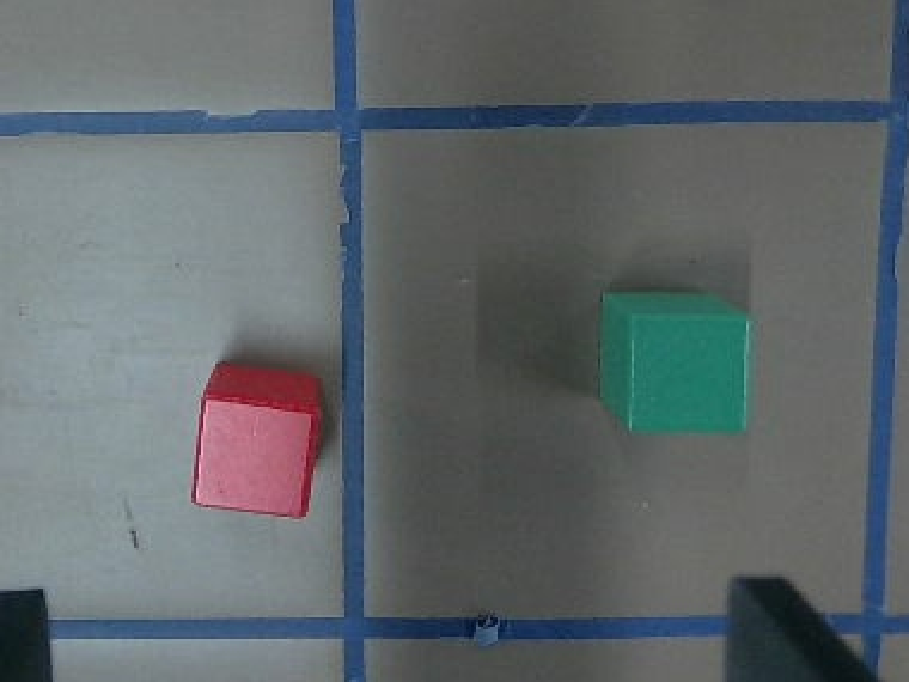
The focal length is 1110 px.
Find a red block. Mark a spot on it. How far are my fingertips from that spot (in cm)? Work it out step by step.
Where the fingertips would meet: pixel (379, 608), depth ≈ 16.0 cm
Red block: pixel (257, 434), depth ≈ 46.0 cm
Ahead = object depth − fingertip depth = 46.0 − 16.0 = 30.0 cm
Right of the fingertips ≈ -2.7 cm
Down from the fingertips ≈ 3.5 cm
Distance = √(ahead² + right² + down²) = √(30.0² + (-2.7)² + 3.5²) = 30.3 cm
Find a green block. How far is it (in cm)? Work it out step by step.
Position in the image: (673, 348)
Edge pixels: (601, 362), (747, 362)
Size in the image = 747 − 601 = 146 px
Physical size ≈ 6.0 cm
Distance = focal length × physical size ÷ size in the image = 1110 × 6.0 ÷ 146 = 45.6 cm
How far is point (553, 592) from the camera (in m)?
0.517
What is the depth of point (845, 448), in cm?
50.4
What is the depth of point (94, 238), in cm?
50.2
